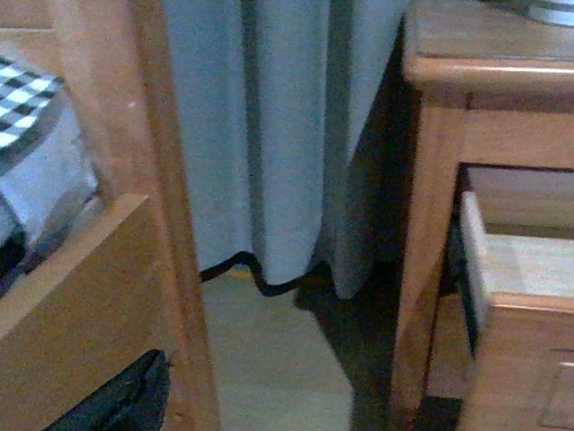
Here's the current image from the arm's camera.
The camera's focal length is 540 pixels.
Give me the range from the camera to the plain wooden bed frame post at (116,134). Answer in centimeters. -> 41.6 centimeters.
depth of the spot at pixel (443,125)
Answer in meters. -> 0.439 meters.
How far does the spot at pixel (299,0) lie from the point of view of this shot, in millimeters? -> 721 millimeters.
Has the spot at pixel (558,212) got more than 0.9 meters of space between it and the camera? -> No.
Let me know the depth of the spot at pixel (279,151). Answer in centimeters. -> 81.8 centimeters.
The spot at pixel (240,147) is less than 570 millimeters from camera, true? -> No.
